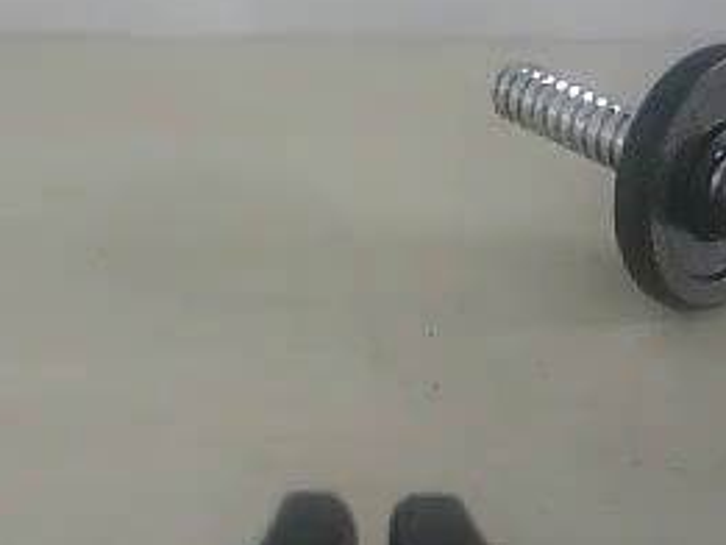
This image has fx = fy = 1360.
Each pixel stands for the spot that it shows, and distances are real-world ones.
- the spot at pixel (x=713, y=62) ↔ the spot at pixel (x=9, y=407) distance: 24.8 cm
- the spot at pixel (x=713, y=62) depth: 43.0 cm
- farther object (the spot at pixel (x=271, y=298) | the spot at pixel (x=677, y=18)): The spot at pixel (x=677, y=18)
- camera depth of the spot at pixel (x=9, y=407): 43.9 cm
- viewer distance to the spot at pixel (x=477, y=468): 41.2 cm
- the spot at pixel (x=9, y=404) depth: 43.9 cm
- distance the spot at pixel (x=271, y=298) to the spot at pixel (x=563, y=487): 13.8 cm
